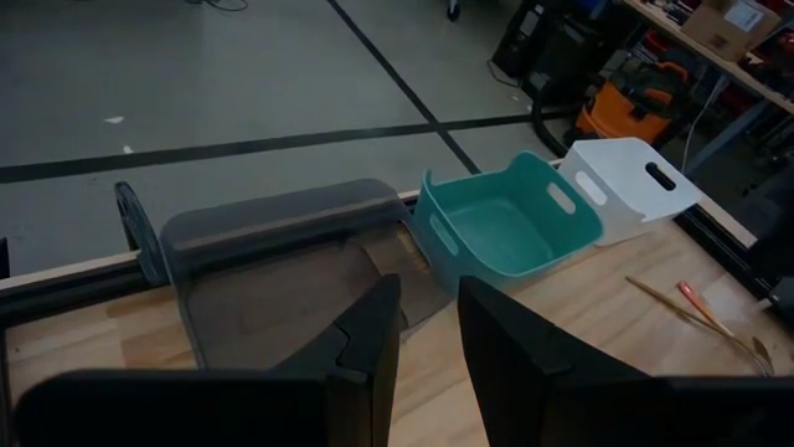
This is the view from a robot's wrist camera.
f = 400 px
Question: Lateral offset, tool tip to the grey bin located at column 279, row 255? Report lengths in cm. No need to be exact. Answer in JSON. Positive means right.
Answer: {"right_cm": -12}

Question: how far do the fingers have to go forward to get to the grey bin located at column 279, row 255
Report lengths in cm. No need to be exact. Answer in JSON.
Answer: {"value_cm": 25}

